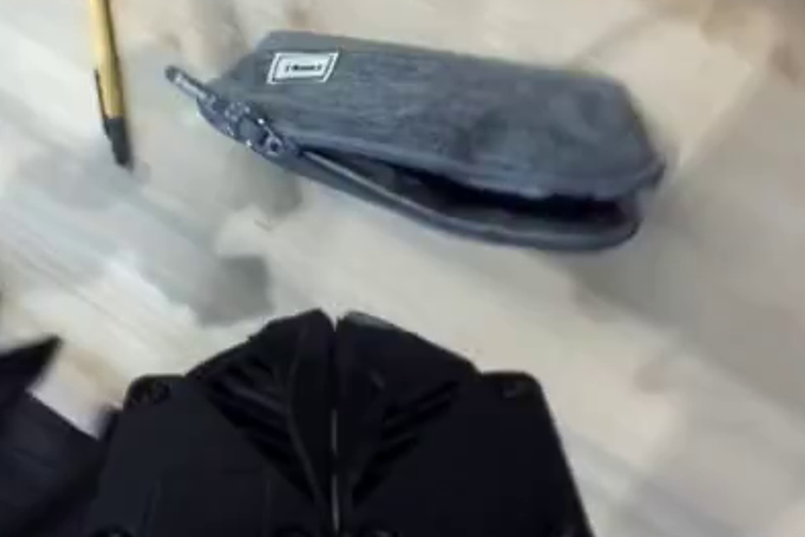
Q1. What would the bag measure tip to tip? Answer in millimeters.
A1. About 226 millimeters

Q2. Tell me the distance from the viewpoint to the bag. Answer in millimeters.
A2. About 339 millimeters

